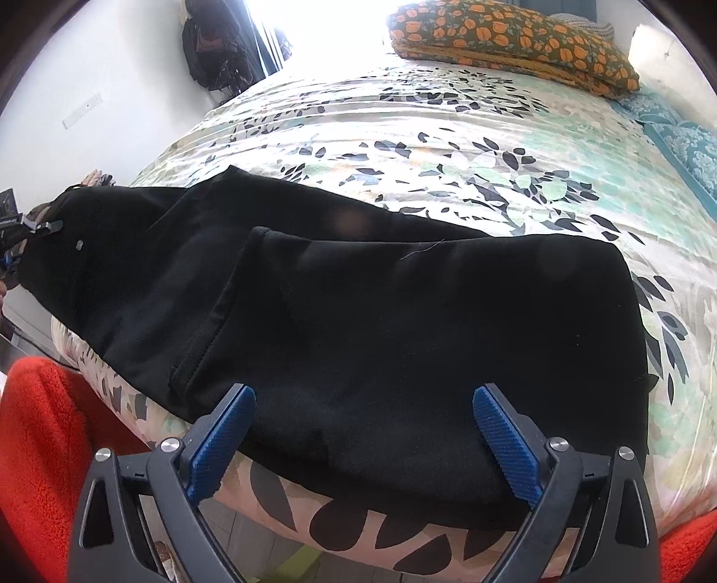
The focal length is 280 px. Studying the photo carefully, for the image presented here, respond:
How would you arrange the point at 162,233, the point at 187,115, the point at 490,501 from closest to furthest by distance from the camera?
the point at 490,501 < the point at 162,233 < the point at 187,115

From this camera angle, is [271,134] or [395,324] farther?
[271,134]

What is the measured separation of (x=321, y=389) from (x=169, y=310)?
0.510 feet

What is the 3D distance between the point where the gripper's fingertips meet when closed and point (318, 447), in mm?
39

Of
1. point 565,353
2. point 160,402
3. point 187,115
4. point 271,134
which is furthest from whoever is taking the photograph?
point 187,115

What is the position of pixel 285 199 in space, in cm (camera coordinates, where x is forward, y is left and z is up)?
(22.3, 6.8, 9.6)

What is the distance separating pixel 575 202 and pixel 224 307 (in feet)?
1.133

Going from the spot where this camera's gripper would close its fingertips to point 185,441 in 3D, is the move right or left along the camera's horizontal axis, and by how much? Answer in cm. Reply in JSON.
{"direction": "left", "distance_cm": 5.7}

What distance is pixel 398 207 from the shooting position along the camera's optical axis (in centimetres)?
22.5

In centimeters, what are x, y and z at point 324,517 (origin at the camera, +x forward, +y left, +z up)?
(11.7, 2.1, -11.3)

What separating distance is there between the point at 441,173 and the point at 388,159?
0.065 metres

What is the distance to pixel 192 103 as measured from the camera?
154.2 centimetres

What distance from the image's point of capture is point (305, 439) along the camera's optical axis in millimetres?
122

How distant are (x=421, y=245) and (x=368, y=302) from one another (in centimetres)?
4.9

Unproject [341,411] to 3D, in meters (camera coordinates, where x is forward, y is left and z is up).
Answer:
(0.131, 0.011, -0.051)

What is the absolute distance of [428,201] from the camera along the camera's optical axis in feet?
0.744

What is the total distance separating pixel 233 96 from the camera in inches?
69.83

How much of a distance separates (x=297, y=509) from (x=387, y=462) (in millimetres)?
64

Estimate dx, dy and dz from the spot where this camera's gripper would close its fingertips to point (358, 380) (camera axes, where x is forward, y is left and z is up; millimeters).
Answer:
(12, 3, -1)

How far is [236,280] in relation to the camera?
17.4 cm

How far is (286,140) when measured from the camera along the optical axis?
36.1 centimetres

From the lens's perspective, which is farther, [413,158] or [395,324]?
[413,158]

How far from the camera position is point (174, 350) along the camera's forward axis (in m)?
0.170

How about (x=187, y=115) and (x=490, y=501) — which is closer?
(x=490, y=501)

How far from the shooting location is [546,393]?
0.115m

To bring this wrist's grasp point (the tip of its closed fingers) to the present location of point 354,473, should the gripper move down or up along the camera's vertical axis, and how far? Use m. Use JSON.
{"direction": "down", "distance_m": 0.040}

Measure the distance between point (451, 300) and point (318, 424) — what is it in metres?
0.097
